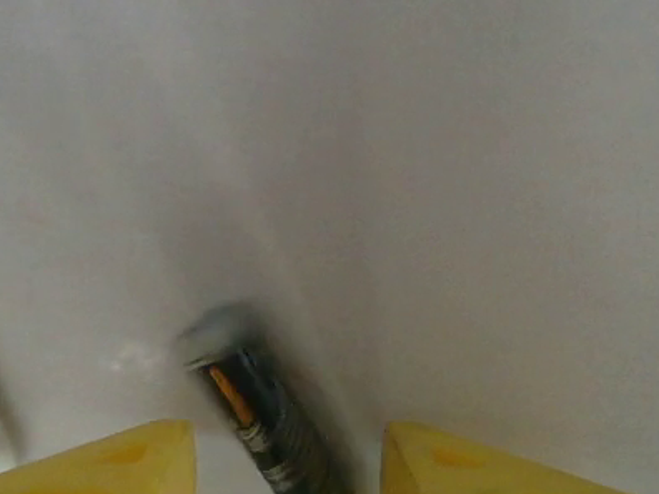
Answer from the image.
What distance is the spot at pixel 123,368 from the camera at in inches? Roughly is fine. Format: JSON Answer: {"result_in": 4}
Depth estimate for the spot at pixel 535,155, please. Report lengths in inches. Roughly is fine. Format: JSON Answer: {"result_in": 3}
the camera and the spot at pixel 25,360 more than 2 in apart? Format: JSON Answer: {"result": true}
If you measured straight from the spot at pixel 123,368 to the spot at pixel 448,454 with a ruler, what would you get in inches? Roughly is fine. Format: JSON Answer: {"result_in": 2}
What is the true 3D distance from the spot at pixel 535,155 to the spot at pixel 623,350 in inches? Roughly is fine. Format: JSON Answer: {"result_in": 1}
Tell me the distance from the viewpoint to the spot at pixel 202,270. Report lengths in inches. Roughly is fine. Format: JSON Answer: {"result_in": 4}
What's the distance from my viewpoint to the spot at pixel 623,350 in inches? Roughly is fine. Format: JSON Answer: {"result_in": 3}
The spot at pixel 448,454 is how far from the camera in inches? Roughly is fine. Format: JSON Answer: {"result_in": 3}
